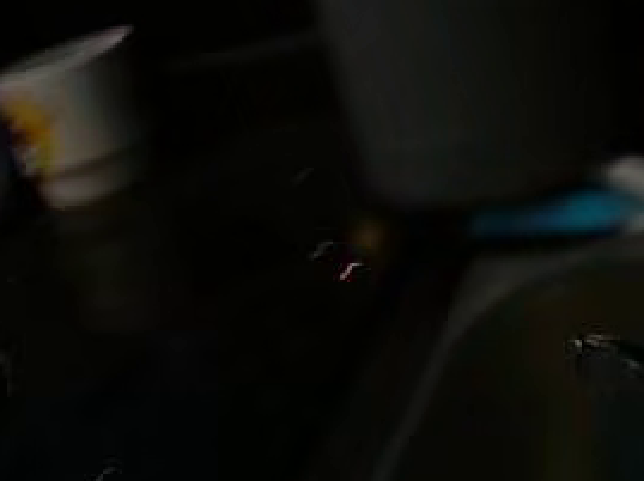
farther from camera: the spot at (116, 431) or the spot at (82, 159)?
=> the spot at (82, 159)
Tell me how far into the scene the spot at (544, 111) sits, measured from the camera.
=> roughly 36.8 cm
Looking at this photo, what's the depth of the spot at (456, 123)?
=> roughly 36.8 cm
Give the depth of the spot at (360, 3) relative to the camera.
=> roughly 36.0 cm
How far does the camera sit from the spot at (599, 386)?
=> roughly 10.7 cm
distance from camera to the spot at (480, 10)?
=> roughly 35.1 cm
